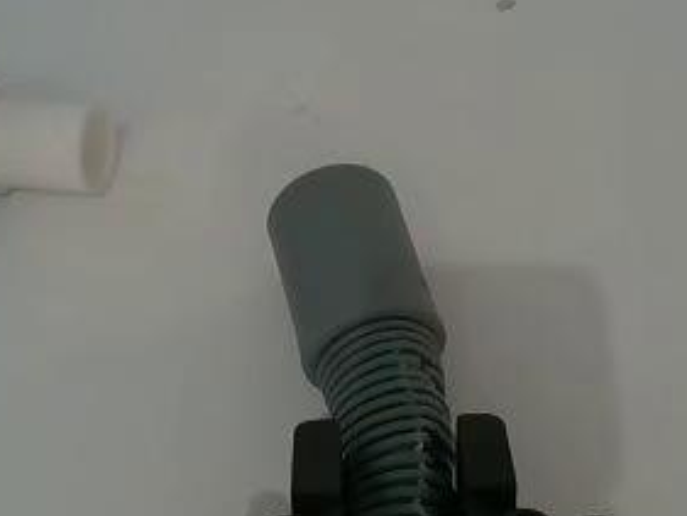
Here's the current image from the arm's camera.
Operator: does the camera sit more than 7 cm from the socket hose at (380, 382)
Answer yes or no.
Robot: yes
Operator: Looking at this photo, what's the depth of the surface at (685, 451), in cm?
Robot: 16.3 cm, roughly.
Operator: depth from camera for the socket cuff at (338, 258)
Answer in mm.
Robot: It's about 178 mm away.
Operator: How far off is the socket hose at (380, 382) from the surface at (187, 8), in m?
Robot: About 0.118 m, straight-line.
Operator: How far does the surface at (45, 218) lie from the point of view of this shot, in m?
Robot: About 0.211 m.
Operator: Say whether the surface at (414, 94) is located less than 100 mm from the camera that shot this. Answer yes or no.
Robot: no
